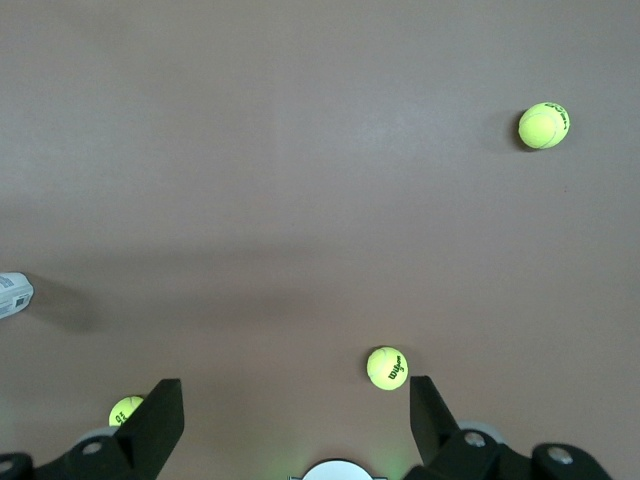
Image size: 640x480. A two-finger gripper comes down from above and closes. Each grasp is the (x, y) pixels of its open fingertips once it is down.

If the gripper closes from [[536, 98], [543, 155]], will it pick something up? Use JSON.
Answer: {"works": true}

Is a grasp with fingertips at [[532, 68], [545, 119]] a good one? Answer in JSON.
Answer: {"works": false, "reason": "finger_hits_object"}

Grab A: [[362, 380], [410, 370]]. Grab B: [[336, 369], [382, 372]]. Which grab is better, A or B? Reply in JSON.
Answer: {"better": "A", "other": "finger_hits_object"}

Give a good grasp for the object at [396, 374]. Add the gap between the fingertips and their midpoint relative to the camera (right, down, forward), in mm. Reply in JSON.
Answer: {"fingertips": [[362, 371], [411, 360]], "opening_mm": 86, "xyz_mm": [109, 211, 655]}

